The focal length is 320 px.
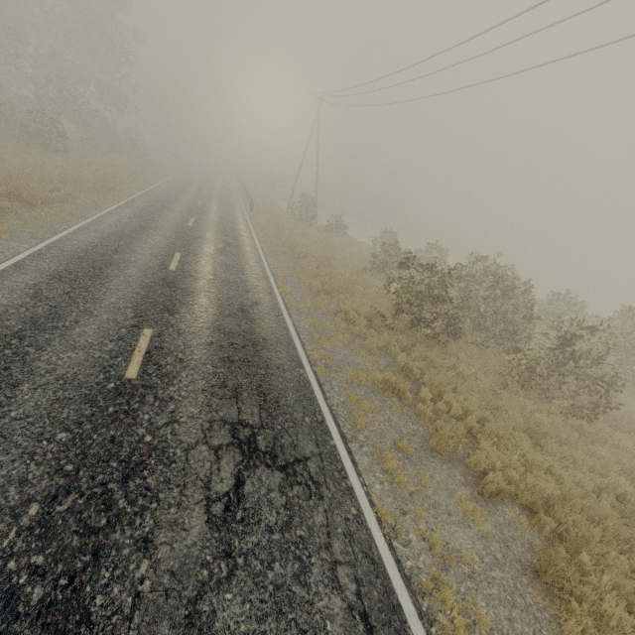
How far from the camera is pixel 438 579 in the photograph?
427cm

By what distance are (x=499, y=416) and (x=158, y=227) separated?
50.0 ft

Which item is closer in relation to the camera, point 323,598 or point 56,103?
point 323,598

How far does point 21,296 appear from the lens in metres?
6.84

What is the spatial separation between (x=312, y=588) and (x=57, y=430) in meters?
3.83

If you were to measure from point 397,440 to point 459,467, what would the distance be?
141cm

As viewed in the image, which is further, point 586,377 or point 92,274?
point 586,377

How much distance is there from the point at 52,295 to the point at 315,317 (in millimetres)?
7168

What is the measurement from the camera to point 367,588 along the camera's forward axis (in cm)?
374

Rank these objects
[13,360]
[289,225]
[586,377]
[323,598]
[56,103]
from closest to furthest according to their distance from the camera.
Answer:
[323,598] < [13,360] < [586,377] < [289,225] < [56,103]

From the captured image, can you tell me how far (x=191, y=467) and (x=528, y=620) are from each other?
16.0 ft

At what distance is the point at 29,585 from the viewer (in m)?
2.85

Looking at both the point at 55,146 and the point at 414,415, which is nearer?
the point at 414,415

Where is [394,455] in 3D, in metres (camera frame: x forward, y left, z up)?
(6.16, -1.49, -2.68)

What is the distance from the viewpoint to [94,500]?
11.9ft

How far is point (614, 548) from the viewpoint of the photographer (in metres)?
5.69

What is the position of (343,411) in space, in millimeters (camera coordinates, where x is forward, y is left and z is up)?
(6906, -572, -2040)

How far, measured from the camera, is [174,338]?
698cm

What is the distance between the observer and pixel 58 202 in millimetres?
14367

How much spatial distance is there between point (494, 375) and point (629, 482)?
4.60 m

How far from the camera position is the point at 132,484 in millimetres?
3918

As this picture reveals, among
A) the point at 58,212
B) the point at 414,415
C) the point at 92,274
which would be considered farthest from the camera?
the point at 58,212
